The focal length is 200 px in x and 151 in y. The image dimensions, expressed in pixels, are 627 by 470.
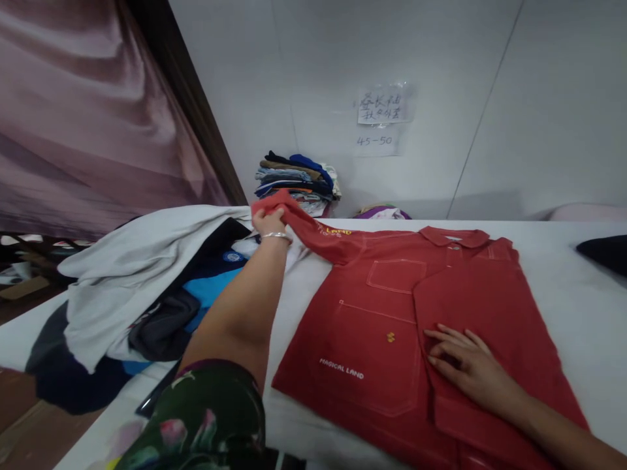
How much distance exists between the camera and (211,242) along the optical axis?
554 mm

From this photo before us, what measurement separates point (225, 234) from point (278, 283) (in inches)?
13.68

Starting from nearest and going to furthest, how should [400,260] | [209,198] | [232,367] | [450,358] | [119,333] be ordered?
[232,367]
[450,358]
[119,333]
[400,260]
[209,198]

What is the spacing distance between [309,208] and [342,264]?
2.204 feet

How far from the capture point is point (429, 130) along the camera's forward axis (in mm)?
1104

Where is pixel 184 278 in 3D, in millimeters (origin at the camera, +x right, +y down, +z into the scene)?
(-298, 134, 482)

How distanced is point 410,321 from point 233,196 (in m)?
2.093

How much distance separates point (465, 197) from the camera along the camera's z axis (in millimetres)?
1338

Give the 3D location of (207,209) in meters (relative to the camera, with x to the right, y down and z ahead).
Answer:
(-0.322, -0.104, 0.632)

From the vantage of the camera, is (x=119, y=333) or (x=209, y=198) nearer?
(x=119, y=333)

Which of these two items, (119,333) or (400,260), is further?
(400,260)

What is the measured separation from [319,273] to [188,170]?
1.659 meters

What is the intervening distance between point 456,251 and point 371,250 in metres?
0.255

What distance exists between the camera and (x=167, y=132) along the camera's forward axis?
1282 mm

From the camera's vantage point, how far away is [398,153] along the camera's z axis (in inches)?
48.88

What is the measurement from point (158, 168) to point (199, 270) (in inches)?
45.70

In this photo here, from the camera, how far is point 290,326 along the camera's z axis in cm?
43.4

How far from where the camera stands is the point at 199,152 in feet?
5.599

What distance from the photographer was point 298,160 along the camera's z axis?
4.206 ft

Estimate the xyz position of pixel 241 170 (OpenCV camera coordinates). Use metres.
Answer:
(-0.495, -0.587, 1.420)

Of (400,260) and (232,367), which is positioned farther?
(400,260)

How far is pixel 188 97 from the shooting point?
1.546 meters

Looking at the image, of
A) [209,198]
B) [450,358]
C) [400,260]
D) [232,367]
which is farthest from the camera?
[209,198]
